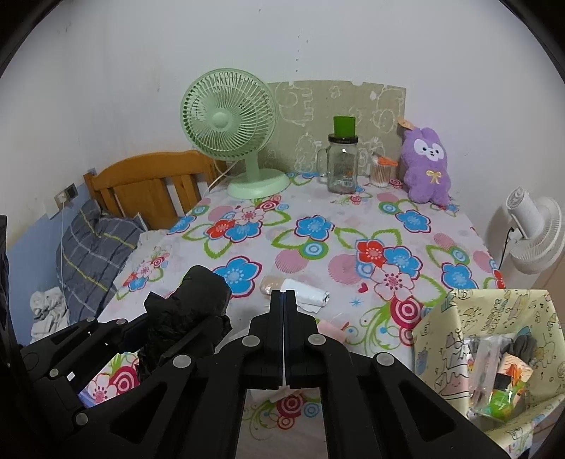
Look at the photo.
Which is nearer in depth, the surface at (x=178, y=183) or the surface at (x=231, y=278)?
The surface at (x=231, y=278)
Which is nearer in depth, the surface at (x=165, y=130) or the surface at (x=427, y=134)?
The surface at (x=427, y=134)
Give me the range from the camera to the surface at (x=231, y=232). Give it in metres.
0.428 meters
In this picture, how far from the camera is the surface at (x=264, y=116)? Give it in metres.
0.384 meters
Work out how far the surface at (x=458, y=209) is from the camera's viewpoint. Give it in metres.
0.423 meters
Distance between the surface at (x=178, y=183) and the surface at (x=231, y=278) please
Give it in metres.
0.588 meters
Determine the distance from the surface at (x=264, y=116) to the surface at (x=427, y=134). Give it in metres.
0.434 meters
